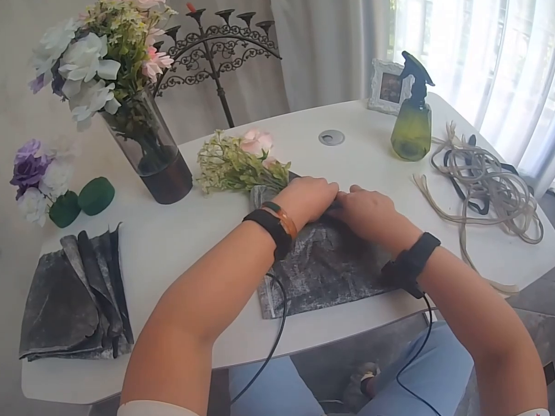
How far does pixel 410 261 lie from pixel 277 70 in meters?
1.48

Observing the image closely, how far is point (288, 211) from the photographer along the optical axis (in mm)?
345

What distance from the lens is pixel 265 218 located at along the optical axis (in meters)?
0.33

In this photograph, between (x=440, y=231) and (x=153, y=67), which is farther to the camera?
(x=440, y=231)

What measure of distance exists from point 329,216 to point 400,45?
981mm

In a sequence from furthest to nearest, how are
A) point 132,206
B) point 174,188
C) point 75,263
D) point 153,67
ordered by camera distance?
1. point 132,206
2. point 174,188
3. point 75,263
4. point 153,67

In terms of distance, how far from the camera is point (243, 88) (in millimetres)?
1321

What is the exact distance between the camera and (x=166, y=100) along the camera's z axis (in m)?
1.11

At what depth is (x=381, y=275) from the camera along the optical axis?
1.232ft

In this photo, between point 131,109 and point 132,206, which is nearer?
point 131,109

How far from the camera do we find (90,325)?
1.216 ft

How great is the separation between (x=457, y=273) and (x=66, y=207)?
0.79 metres

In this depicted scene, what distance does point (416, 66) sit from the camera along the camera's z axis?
0.41 metres

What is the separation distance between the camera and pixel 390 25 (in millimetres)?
922

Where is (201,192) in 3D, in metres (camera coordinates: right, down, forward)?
(-0.152, -0.032, 0.554)

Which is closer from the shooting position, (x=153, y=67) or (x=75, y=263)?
(x=153, y=67)

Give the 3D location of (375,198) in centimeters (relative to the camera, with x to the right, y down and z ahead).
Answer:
(13.8, -1.4, 38.1)

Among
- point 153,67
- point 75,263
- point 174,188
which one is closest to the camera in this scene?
point 153,67

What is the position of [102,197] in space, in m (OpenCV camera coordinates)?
(-0.415, -0.033, 0.579)

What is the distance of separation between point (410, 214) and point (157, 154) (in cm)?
47.8

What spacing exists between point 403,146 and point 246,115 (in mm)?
1008

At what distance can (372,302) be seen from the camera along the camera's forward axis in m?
0.37

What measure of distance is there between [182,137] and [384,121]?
100.3cm
